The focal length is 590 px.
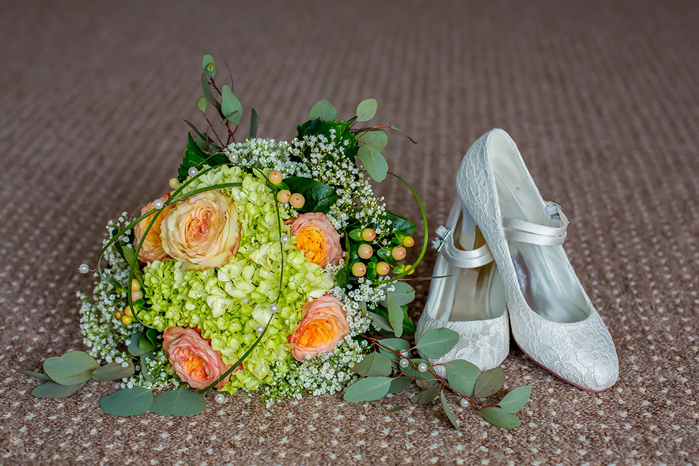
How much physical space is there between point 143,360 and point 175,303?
10 centimetres

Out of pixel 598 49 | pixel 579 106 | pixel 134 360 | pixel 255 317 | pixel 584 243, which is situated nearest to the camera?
pixel 255 317

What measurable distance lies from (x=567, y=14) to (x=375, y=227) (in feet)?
5.99

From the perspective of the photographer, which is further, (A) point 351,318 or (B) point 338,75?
(B) point 338,75

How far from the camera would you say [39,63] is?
1738mm

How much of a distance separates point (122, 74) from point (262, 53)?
0.43 meters

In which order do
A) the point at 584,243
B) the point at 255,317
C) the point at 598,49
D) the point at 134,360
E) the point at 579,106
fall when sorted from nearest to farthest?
the point at 255,317, the point at 134,360, the point at 584,243, the point at 579,106, the point at 598,49

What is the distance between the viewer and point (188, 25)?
6.70 feet

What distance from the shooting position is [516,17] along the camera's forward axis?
210 centimetres

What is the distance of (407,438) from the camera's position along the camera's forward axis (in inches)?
22.5

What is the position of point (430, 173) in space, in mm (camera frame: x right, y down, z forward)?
(166, -121, 1214)

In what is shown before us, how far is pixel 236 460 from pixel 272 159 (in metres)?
0.30

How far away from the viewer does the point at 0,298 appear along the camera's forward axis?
2.68ft

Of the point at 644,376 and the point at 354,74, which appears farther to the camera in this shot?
the point at 354,74

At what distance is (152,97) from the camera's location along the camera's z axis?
1580 millimetres

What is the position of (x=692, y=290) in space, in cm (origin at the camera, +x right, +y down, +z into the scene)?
(49, 8, 85)

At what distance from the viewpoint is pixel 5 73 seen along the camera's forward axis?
5.48 feet

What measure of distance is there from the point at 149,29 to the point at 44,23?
0.35 metres

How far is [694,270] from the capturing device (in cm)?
90

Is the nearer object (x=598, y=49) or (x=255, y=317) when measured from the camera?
(x=255, y=317)

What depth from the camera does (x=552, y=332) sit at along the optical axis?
2.11 ft

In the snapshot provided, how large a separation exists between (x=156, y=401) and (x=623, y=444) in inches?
18.0

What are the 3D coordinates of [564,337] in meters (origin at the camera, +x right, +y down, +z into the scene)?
(0.23, 0.11, 0.64)
